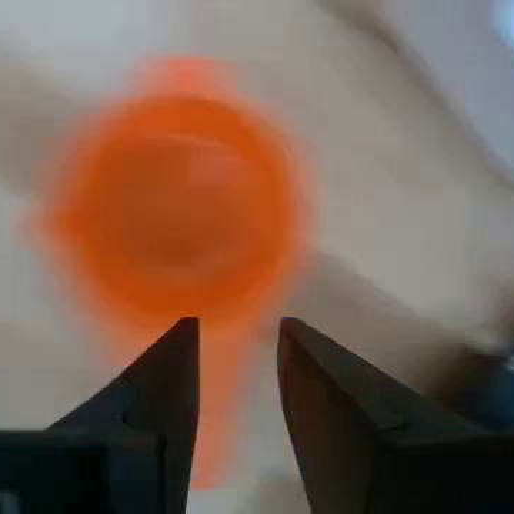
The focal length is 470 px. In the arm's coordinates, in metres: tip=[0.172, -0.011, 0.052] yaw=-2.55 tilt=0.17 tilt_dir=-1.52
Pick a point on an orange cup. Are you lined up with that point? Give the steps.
Orange cup: pixel (177, 214)
Where the gripper would land: (208, 269)
Error right in the image ≈ -0.012 m
Error up in the image ≈ 0.021 m
Image right, in the arm's axes = (cos(yaw), sin(yaw)) = (cos(-2.55), sin(-2.55)) = (-0.830, -0.558)
Image up, in the arm's axes = (-sin(yaw), cos(yaw)) = (0.558, -0.830)
Move = error right × image right + error up × image up = -0.012 × (-0.830, -0.558) + 0.021 × (0.558, -0.830) = (0.022, -0.011) m
New position = tip + move = (0.172, -0.011) + (0.022, -0.011) = (0.194, -0.022) m
Distance to move = √(0.022² + (-0.011)²) = 0.025 m
Lined up (within 0.02 m)? 0.025 ≥ 0.02, so no
